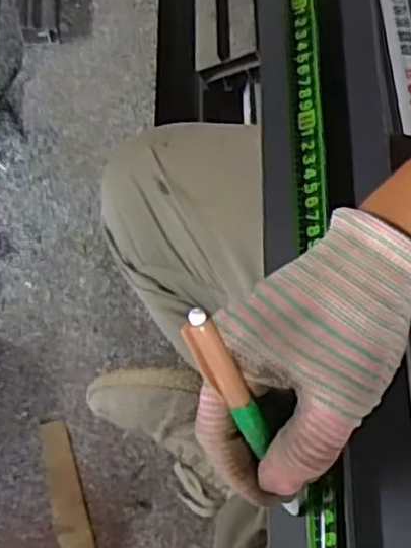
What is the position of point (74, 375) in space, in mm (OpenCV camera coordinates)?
(-138, 108, 746)

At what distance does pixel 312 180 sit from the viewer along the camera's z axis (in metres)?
0.417

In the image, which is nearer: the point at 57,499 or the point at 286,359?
the point at 286,359

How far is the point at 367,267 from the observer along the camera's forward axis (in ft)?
0.981

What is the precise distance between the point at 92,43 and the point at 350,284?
79.1 cm

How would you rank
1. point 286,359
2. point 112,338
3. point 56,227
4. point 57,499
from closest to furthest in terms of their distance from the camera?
point 286,359 < point 57,499 < point 112,338 < point 56,227

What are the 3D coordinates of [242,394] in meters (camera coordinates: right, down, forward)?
(0.016, 0.052, 0.297)

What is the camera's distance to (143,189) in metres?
0.524

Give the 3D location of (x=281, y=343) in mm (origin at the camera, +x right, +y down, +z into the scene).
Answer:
(33, 30, 296)

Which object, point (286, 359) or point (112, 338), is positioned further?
point (112, 338)

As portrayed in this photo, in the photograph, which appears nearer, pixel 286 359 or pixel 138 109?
pixel 286 359

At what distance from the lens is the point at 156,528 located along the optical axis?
2.167 feet

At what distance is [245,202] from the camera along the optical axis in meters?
0.486

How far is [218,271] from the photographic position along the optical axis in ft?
1.594

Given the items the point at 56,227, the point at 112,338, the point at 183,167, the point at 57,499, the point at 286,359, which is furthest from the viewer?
the point at 56,227

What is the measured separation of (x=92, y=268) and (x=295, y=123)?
0.421 m

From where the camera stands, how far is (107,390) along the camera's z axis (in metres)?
0.639

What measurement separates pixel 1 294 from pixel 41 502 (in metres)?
0.242

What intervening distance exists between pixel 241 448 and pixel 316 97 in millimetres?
237

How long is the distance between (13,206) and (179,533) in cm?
43.8

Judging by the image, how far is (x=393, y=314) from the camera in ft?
0.988

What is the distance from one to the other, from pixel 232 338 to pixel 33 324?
518 mm

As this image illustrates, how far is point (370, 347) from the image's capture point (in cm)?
29.4
